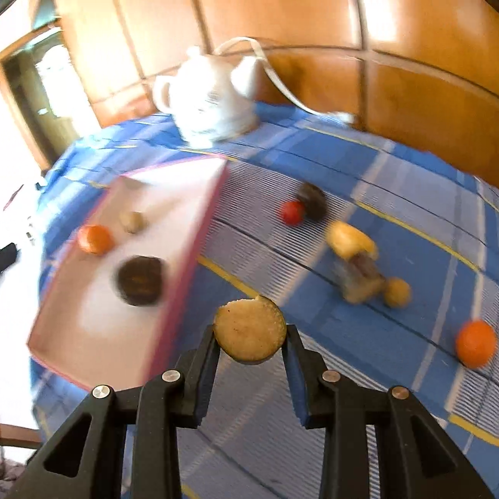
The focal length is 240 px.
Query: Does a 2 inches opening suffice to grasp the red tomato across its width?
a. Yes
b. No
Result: a.
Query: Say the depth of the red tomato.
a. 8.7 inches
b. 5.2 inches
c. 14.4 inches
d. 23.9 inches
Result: a.
